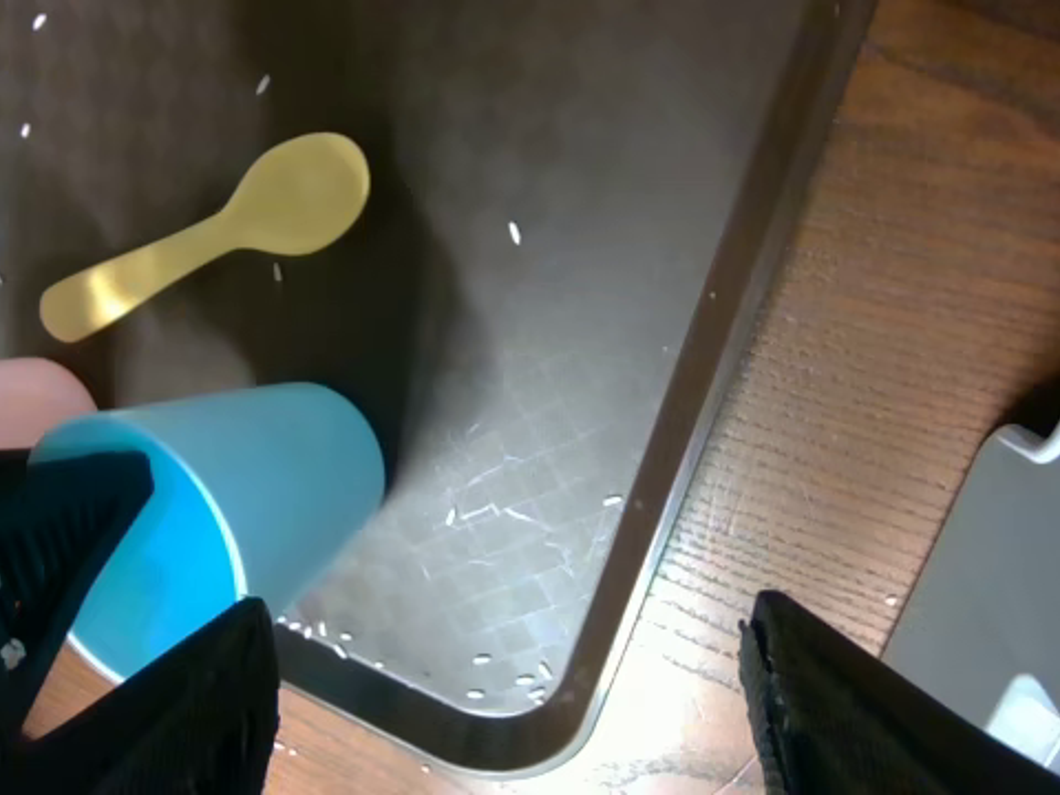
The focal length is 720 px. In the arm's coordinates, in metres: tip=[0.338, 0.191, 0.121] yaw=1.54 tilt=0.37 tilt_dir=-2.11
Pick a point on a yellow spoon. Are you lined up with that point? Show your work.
Yellow spoon: pixel (294, 206)
Spot straight below the gripper: (638, 410)
Gap right in the image ≈ -0.108 m
Gap up in the image ≈ 0.059 m
Image right, in the arm's axes = (cos(yaw), sin(yaw)) = (cos(1.54), sin(1.54)) = (0.031, 1.000)
Image up, in the arm's axes = (-sin(yaw), cos(yaw)) = (-1.000, 0.031)
Move = gap right × image right + gap up × image up = -0.108 × (0.031, 1.000) + 0.059 × (-1.000, 0.031) = (-0.062, -0.106) m
Target = tip + move = (0.338, 0.191) + (-0.062, -0.106) = (0.276, 0.085) m
Length of the move = √((-0.062)² + (-0.106)²) = 0.123 m
Lined up (within 0.02 m)? 0.123 ≥ 0.02, so no
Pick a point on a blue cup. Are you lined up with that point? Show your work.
Blue cup: pixel (266, 453)
Spot straight below the gripper: (638, 410)
Gap right in the image ≈ -0.093 m
Gap up in the image ≈ -0.007 m
Image right, in the arm's axes = (cos(yaw), sin(yaw)) = (cos(1.54), sin(1.54)) = (0.031, 1.000)
Image up, in the arm's axes = (-sin(yaw), cos(yaw)) = (-1.000, 0.031)
Move = gap right × image right + gap up × image up = -0.093 × (0.031, 1.000) + (-0.007) × (-1.000, 0.031) = (0.004, -0.093) m
Target = tip + move = (0.338, 0.191) + (0.004, -0.093) = (0.342, 0.098) m
Length of the move = √(0.004² + (-0.093)²) = 0.093 m
Lined up (within 0.02 m)? 0.093 ≥ 0.02, so no
